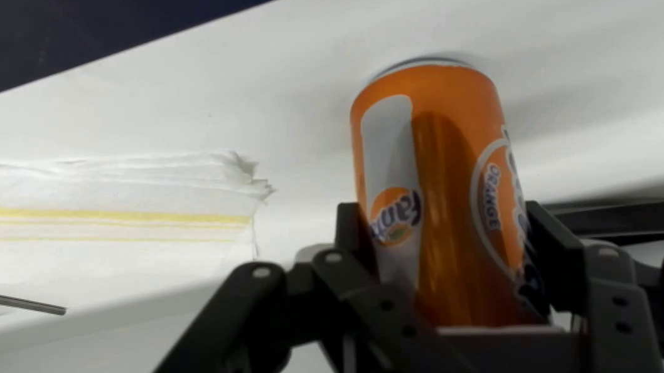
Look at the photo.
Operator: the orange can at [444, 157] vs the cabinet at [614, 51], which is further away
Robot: The cabinet
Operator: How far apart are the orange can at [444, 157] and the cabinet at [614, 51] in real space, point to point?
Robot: 3.4 in
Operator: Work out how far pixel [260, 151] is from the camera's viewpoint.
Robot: 7.8 in
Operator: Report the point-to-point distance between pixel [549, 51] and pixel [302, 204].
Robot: 5.8 in
